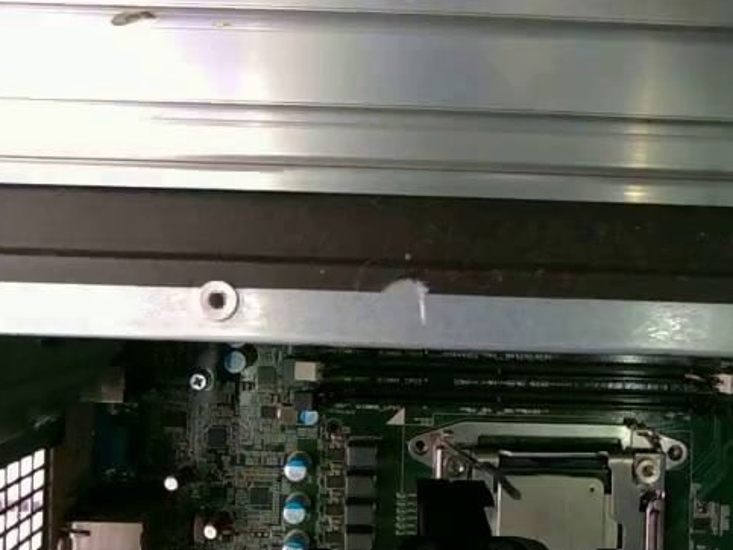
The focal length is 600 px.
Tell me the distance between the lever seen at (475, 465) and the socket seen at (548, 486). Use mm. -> 27 mm
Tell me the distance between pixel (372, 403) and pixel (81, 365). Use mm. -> 100 mm
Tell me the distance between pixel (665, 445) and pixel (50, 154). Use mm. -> 269 mm
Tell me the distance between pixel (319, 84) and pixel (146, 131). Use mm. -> 74 mm
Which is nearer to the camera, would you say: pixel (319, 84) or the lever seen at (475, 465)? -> the lever seen at (475, 465)
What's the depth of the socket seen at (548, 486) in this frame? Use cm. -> 21.1 cm
